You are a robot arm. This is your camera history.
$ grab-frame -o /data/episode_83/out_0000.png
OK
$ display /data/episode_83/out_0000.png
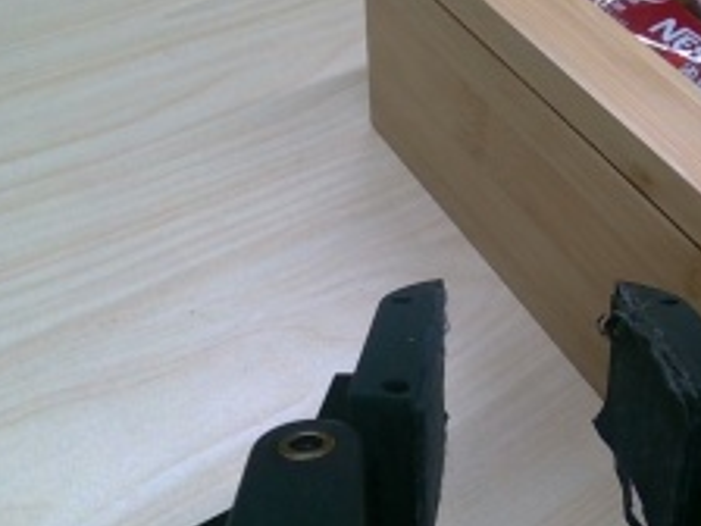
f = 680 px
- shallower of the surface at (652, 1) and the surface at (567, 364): The surface at (652, 1).
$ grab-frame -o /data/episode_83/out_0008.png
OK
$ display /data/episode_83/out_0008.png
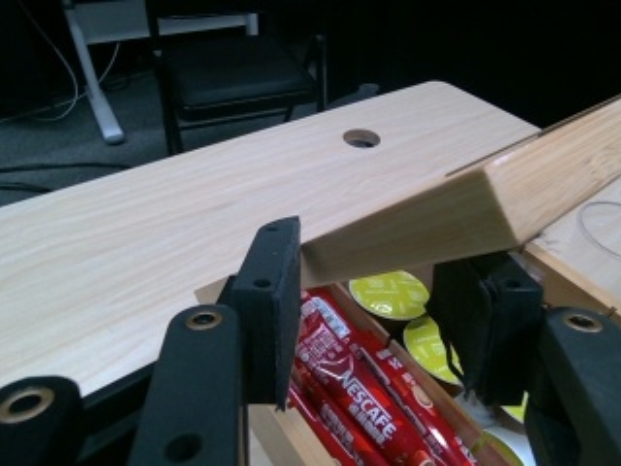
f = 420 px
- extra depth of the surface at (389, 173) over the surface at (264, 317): 0.424 metres.
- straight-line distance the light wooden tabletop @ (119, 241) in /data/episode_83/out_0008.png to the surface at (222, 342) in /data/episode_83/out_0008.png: 0.373 metres.
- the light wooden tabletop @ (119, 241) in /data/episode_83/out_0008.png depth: 0.401 metres.
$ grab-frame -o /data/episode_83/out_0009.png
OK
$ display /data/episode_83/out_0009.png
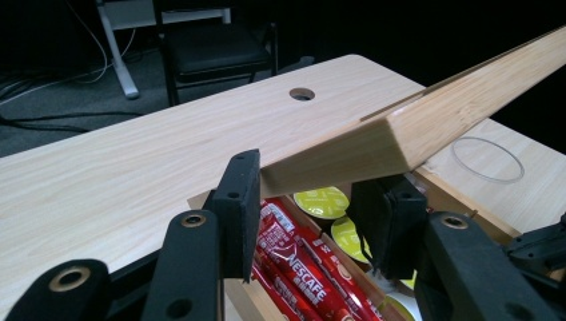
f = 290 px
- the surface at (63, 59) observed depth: 1.507 metres.
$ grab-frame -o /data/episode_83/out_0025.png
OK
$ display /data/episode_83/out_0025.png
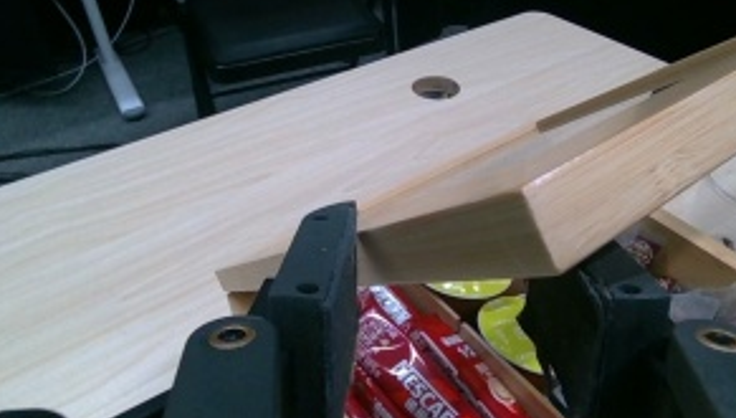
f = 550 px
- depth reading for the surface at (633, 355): 0.071 metres.
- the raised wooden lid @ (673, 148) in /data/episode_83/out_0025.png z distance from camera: 0.079 metres.
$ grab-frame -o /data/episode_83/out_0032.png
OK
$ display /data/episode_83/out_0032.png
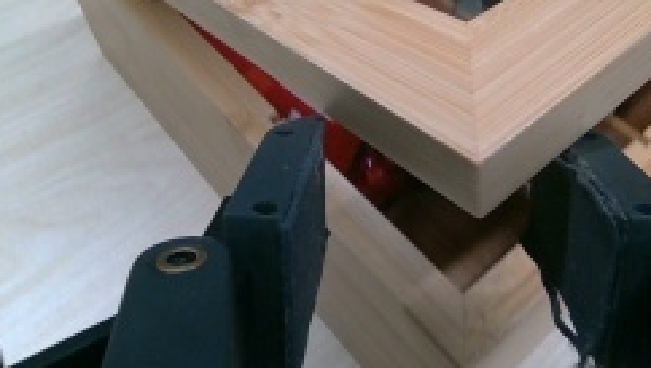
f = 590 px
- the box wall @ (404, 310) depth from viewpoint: 0.127 metres.
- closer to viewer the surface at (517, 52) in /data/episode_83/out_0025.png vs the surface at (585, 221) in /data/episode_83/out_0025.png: The surface at (585, 221) in /data/episode_83/out_0025.png.
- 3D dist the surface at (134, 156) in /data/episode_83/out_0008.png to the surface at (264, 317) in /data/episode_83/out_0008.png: 1.740 metres.
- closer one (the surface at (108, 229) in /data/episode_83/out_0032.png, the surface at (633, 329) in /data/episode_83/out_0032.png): The surface at (633, 329) in /data/episode_83/out_0032.png.
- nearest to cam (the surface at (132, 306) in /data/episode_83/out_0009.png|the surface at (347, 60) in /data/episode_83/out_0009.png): The surface at (132, 306) in /data/episode_83/out_0009.png.
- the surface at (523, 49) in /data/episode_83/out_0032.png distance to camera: 0.089 metres.
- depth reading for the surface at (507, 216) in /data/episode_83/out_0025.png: 0.074 metres.
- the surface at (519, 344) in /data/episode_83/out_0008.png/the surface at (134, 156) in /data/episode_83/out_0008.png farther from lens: The surface at (134, 156) in /data/episode_83/out_0008.png.
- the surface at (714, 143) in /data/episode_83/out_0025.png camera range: 0.083 metres.
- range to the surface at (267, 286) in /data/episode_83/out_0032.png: 0.076 metres.
